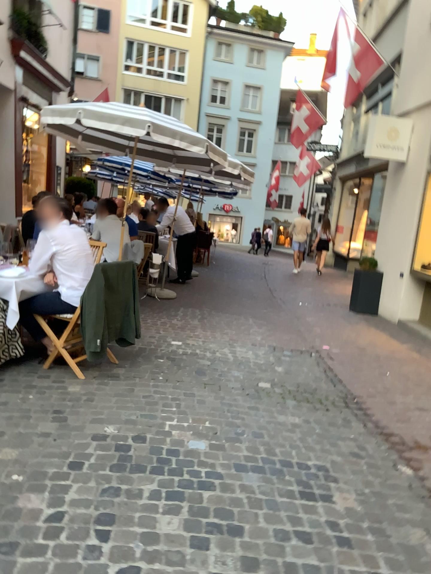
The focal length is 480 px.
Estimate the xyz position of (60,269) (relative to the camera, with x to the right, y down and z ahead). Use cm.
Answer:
(-120, -9, 372)

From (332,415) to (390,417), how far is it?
1.56 feet

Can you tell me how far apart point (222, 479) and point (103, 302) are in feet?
5.69

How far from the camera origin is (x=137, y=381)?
142 inches

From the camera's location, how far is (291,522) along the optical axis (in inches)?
86.1

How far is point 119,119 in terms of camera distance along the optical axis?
426cm

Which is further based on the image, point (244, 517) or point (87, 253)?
point (87, 253)

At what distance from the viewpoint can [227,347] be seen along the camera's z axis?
4.85 m

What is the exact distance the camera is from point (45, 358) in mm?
3770

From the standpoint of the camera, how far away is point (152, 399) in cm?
333

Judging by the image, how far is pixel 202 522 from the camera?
210cm

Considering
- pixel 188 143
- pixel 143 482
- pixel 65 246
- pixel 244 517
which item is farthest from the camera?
pixel 188 143

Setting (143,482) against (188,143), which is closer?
(143,482)

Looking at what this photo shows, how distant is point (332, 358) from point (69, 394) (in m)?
2.80

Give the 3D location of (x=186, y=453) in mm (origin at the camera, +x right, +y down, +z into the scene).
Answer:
(-157, 957, 2662)

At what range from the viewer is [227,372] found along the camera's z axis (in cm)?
413

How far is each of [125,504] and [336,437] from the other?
62.6 inches

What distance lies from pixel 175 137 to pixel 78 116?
0.89 meters

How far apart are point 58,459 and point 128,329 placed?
1.66m

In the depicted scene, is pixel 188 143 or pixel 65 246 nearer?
pixel 65 246

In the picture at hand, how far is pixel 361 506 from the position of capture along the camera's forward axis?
95.1 inches

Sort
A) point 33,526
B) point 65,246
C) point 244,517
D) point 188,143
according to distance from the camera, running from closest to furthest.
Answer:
point 33,526, point 244,517, point 65,246, point 188,143

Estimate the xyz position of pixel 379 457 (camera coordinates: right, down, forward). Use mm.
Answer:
(1033, 1109, 3008)
